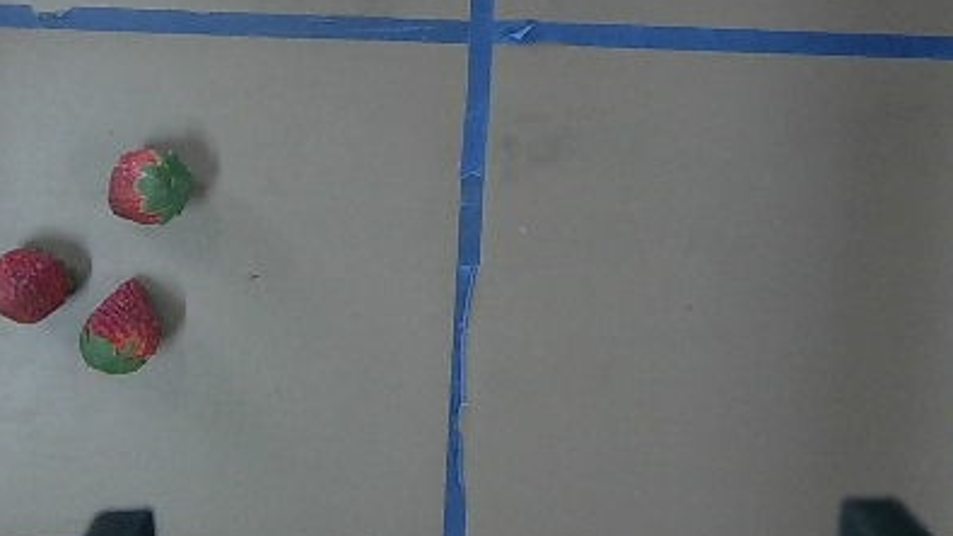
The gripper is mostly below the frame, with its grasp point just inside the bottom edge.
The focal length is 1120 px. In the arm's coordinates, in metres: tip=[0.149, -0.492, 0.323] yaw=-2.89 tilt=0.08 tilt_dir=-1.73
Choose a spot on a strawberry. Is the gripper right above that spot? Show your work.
Strawberry: at (121, 334)
Spot straight below the gripper: (420, 236)
Error right in the picture ~ -0.123 m
Error up in the picture ~ -0.031 m
Picture right, in the arm's axes = (cos(yaw), sin(yaw)) = (cos(-2.89), sin(-2.89)) = (-0.969, -0.249)
Picture up, in the arm's axes = (-sin(yaw), cos(yaw)) = (0.249, -0.969)
Move = error right * picture right + error up * picture up = -0.123 * (-0.969, -0.249) + (-0.031) * (0.249, -0.969) = (0.111, 0.061) m
Target = tip + move = (0.149, -0.492) + (0.111, 0.061) = (0.260, -0.431) m
Distance to move = sqrt(0.111**2 + 0.061**2) = 0.127 m
Lined up (within 0.02 m)? 0.127 >= 0.02, so no
